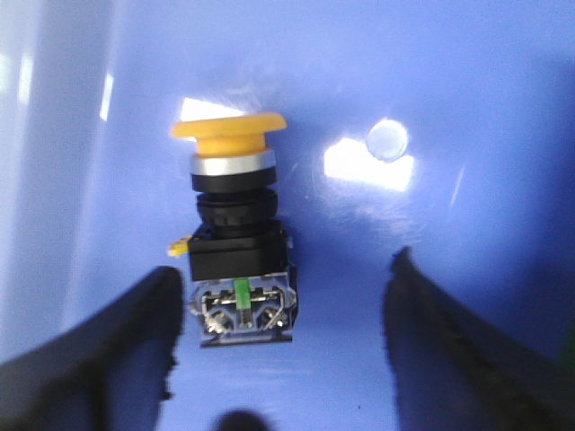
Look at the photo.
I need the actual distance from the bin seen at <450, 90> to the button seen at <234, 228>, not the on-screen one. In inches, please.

3.8 in

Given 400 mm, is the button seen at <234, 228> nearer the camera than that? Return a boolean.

true

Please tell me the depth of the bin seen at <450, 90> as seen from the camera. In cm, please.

16.8 cm

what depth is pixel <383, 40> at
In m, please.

0.166 m

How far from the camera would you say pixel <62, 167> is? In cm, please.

16.1 cm

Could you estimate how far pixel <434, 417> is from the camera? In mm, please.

87 mm

